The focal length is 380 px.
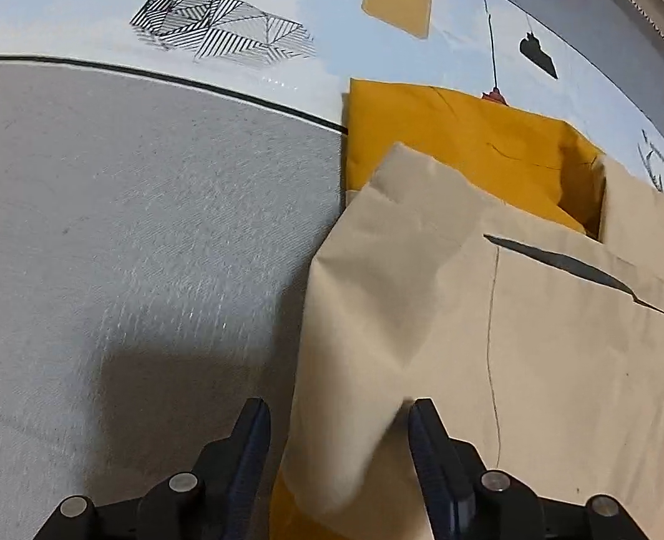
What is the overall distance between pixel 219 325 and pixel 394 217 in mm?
89

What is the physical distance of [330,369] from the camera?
0.12 metres

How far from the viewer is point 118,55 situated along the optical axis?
0.567ft

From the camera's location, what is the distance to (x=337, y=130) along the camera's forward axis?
0.20m

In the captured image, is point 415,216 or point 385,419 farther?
point 415,216

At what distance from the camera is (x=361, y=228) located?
154mm

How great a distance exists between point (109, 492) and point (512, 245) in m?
0.23

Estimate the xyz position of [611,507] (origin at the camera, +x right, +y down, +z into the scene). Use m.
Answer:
(0.063, 0.051, 0.055)

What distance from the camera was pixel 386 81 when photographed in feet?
0.75

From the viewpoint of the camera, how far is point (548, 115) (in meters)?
0.29

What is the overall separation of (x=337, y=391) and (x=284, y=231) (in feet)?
0.29

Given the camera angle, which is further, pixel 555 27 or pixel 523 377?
pixel 555 27

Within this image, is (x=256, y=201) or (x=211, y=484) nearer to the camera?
(x=211, y=484)

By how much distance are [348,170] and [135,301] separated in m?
0.12

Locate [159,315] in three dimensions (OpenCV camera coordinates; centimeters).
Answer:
(-7.6, 1.9, 15.5)

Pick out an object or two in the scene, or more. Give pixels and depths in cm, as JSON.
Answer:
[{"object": "grey bed cover", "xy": [62, 261], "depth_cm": 14.5}]

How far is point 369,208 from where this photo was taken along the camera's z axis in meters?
0.16

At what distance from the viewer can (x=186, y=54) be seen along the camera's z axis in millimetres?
186
